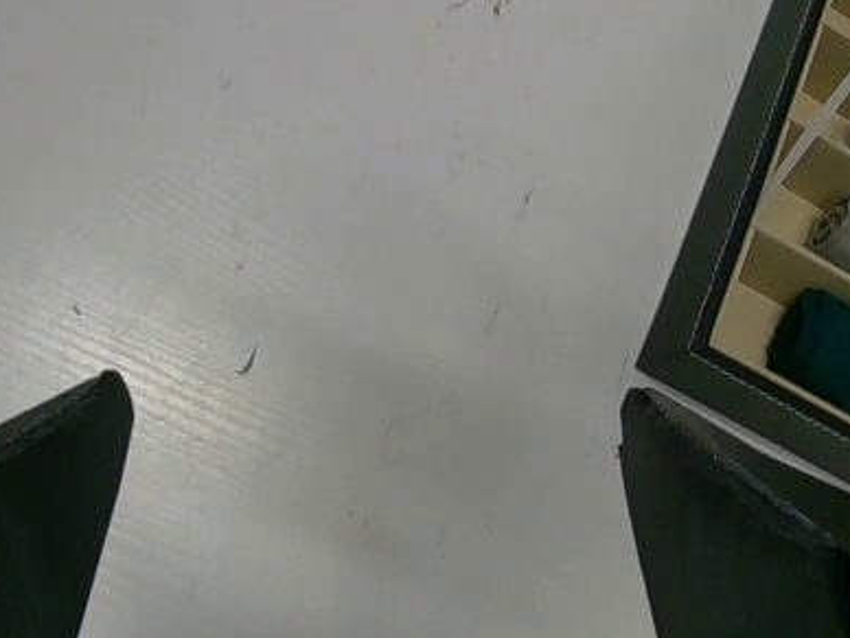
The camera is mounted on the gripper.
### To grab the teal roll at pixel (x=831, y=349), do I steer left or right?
Going by the photo, right.

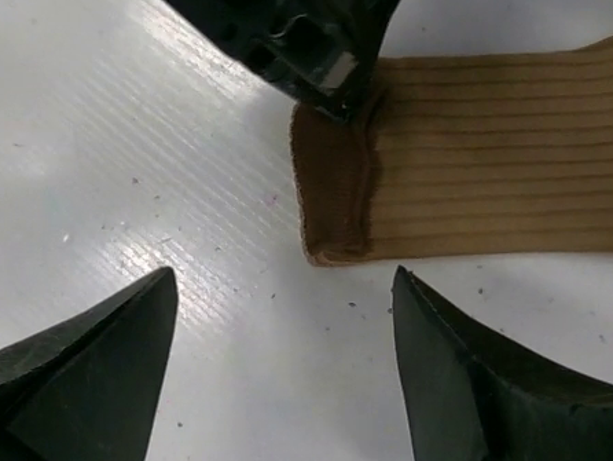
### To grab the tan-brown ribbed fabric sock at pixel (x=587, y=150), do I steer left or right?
Going by the photo, right.

